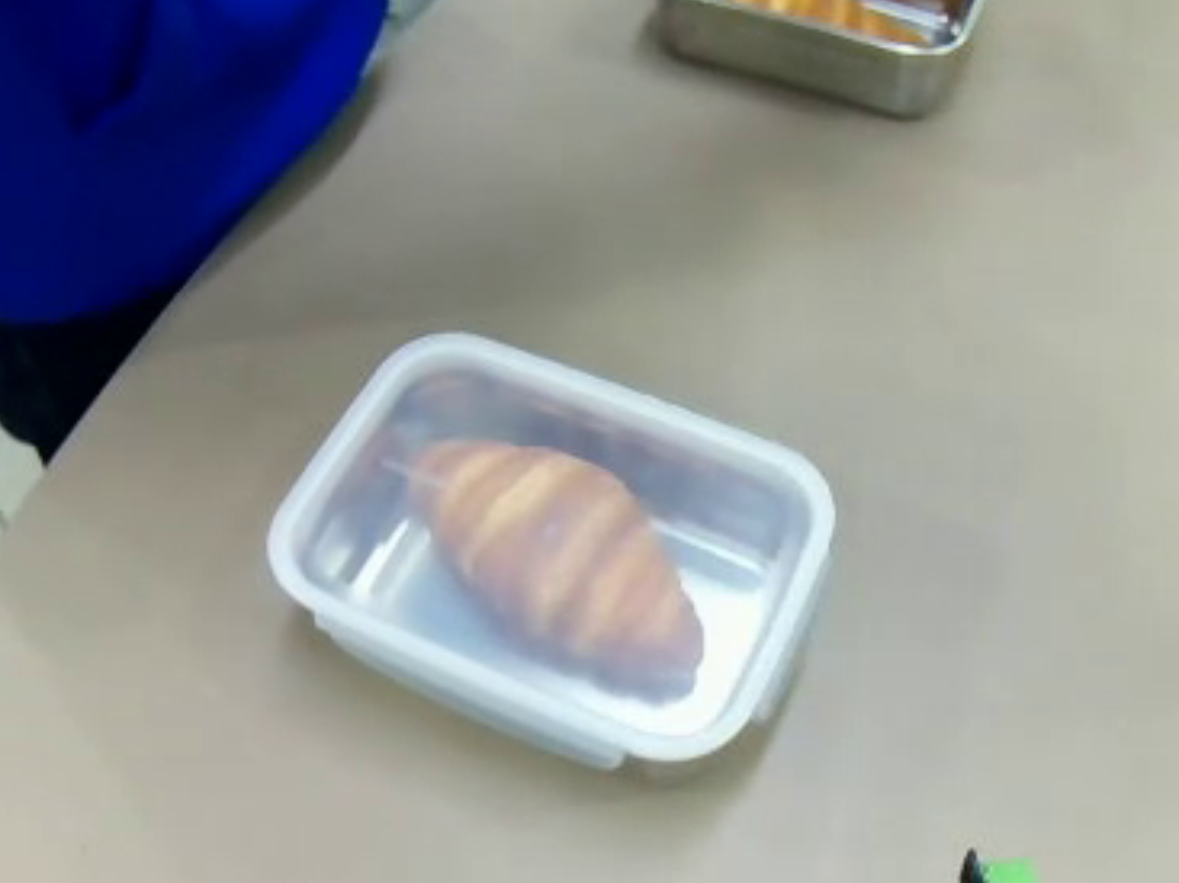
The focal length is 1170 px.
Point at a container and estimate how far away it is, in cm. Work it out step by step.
Position in the image: (737, 508)
Endpoints: (311, 465), (798, 647)
Apparent span = √((798 − 311)² + (647 − 465)²) = 520 px
Real span ≈ 19.4 cm
Distance = focal length × real span / apparent span = 1170 × 19.4 / 520 = 43.6 cm
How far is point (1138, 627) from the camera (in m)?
0.460
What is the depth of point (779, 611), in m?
0.408
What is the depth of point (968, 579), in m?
0.474
